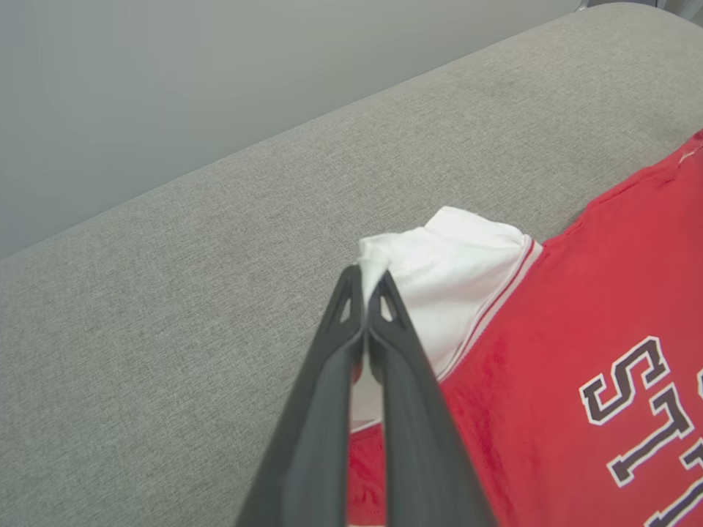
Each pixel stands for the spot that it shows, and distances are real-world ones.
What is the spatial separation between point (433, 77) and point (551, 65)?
0.124 m

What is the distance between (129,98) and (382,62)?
34.3cm

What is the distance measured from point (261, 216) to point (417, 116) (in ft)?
0.549

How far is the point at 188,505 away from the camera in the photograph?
0.174m

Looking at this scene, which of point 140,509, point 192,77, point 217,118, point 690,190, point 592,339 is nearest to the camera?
point 140,509

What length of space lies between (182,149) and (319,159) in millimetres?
280

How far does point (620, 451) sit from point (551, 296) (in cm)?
8.5

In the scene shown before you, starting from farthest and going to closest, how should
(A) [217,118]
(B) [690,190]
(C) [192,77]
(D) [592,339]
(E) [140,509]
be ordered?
(A) [217,118], (C) [192,77], (B) [690,190], (D) [592,339], (E) [140,509]

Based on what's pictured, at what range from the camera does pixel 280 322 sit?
217mm

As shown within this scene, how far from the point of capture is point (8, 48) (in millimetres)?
299

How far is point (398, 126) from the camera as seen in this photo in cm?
30.7

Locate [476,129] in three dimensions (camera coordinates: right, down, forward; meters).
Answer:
(0.107, -0.114, 0.301)

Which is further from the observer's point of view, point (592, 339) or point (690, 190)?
point (690, 190)

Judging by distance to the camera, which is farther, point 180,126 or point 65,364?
point 180,126

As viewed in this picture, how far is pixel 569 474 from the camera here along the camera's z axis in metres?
0.170

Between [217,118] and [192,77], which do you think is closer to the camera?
[192,77]

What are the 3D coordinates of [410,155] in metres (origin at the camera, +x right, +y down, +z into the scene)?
(0.048, -0.087, 0.286)

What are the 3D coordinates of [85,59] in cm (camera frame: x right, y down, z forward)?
(-26.3, -20.2, 33.8)

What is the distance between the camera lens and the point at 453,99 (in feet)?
1.069

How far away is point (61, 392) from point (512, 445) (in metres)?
0.245

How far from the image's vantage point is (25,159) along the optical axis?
383 mm

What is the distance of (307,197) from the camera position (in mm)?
267

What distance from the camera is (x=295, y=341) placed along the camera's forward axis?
211 mm
